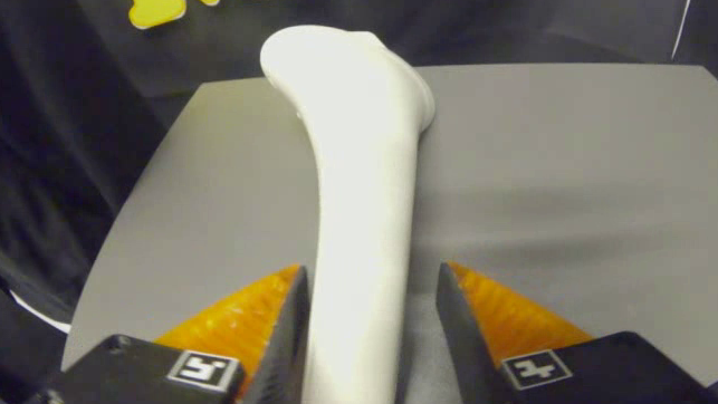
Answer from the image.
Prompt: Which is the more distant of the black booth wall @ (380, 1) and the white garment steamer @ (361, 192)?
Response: the black booth wall

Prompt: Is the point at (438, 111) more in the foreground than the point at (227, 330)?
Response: no

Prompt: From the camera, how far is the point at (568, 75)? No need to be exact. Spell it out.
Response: ten inches

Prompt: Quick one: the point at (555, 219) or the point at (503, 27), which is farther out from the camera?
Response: the point at (503, 27)

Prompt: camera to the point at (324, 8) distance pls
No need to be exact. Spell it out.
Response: nineteen inches

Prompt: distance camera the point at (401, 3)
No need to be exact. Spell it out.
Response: nineteen inches

